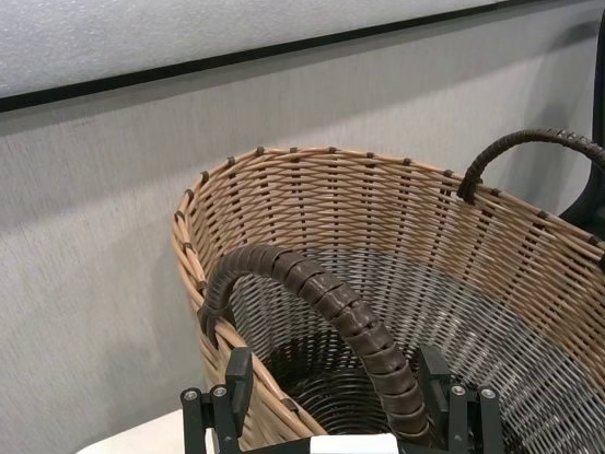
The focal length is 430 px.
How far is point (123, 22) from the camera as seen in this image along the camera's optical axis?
0.387 m

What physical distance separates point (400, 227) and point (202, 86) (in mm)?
268

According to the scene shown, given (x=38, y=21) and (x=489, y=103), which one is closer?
(x=38, y=21)

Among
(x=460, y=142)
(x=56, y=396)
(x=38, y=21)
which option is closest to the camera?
(x=38, y=21)

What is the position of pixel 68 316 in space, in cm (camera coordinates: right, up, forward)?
(-27.2, -10.4, 49.7)

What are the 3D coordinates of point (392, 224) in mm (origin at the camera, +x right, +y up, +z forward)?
(96, 2, 459)

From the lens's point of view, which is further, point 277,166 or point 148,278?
point 148,278

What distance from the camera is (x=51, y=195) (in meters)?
0.429

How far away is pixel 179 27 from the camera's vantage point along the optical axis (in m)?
0.419

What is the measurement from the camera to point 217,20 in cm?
43.9

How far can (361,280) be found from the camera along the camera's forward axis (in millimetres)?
497

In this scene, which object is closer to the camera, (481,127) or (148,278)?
(148,278)

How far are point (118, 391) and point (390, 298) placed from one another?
15.79 inches

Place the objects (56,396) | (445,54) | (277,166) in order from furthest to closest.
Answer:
(445,54) > (56,396) > (277,166)

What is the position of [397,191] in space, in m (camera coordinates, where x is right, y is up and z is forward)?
(0.098, 0.036, 0.443)

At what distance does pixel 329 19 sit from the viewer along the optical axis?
0.527 metres

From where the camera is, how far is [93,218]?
46.6 centimetres

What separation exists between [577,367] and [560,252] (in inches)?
3.96

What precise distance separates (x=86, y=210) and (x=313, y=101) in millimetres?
321

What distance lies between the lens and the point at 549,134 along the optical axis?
0.332 m

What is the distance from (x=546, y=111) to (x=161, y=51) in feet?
3.480

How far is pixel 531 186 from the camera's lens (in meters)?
1.260

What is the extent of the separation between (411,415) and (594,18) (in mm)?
1283
